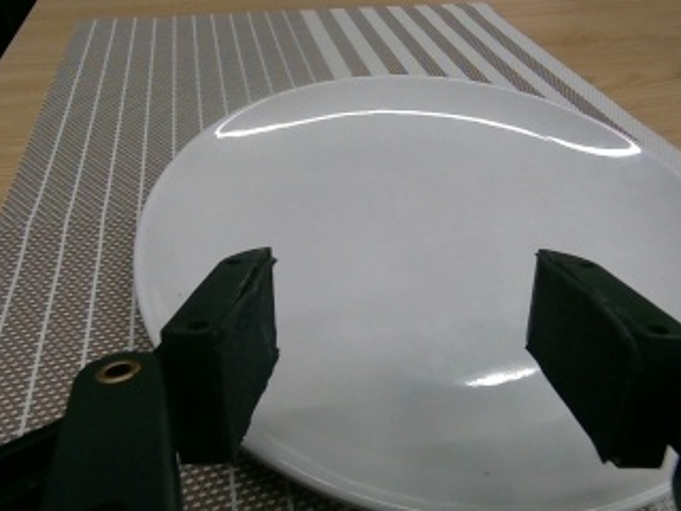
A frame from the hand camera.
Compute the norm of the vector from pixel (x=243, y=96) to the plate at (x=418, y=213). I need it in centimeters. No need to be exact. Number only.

13

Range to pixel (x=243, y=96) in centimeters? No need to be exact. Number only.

25

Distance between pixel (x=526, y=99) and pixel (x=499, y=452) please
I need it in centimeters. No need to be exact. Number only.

17

